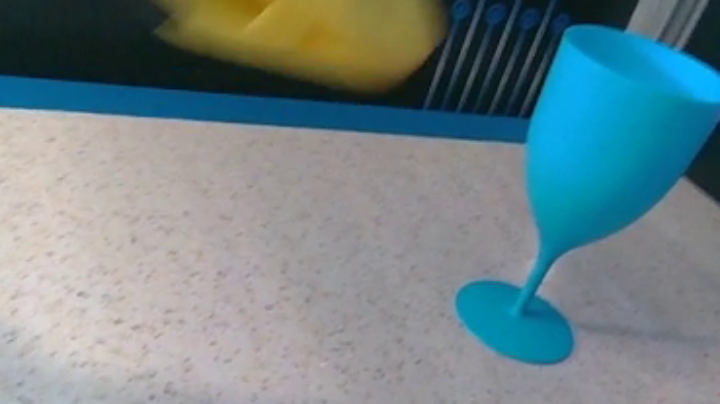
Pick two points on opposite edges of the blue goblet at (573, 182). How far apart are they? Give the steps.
Actual size ≈ 18.3 cm
Edge pixels: (474, 335), (662, 46)
Apparent size = √((662 - 474)² + (335 - 46)²) = 345 px
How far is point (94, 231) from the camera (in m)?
0.437
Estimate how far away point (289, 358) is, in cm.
39.0
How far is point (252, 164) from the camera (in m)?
0.545
